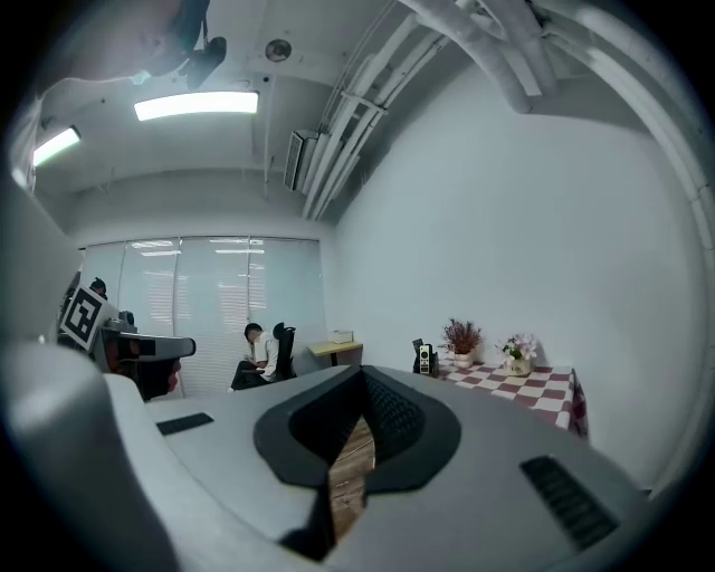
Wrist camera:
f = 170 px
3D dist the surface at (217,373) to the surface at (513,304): 3.06 metres
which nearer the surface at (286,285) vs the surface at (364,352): The surface at (364,352)
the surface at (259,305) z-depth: 2.12 metres
